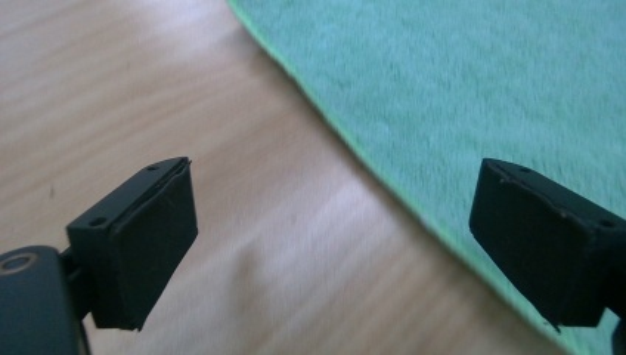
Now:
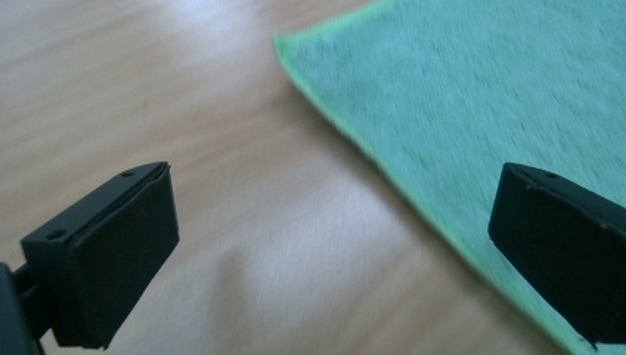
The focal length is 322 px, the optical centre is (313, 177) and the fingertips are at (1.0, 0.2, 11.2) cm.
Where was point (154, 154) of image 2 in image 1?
[137, 105]
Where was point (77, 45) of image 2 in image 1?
[62, 17]
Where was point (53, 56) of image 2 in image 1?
[41, 28]
